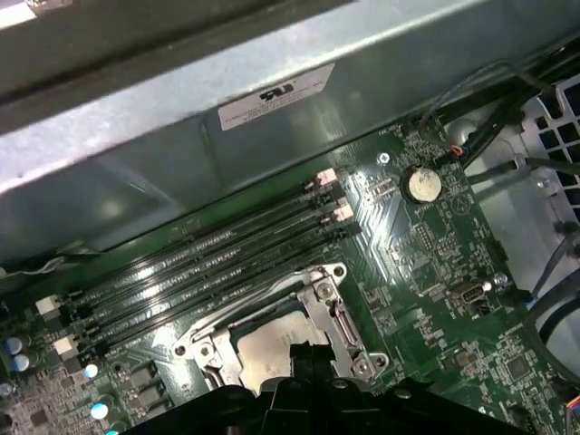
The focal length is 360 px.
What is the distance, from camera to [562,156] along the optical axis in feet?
0.73

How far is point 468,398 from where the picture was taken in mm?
211

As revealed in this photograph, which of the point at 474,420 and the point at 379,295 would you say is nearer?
the point at 474,420

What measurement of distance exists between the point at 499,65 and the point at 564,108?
61mm

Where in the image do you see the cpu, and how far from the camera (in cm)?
[262,348], 18.9 cm

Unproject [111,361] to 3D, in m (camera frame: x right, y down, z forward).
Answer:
(-0.094, 0.073, 0.186)

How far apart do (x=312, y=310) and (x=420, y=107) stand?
12.8 centimetres

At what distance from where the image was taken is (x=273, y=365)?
0.620 feet

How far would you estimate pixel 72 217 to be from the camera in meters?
0.12

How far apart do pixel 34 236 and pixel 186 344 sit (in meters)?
0.10

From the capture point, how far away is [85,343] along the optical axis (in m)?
0.17

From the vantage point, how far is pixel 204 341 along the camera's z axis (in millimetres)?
189

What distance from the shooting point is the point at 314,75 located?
0.289 ft

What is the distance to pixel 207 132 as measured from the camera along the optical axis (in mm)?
93

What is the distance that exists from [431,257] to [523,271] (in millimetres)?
74

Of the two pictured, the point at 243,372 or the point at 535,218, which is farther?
the point at 535,218

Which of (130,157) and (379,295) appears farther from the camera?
(379,295)

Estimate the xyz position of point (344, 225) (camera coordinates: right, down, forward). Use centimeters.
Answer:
(3.0, 0.2, 19.4)
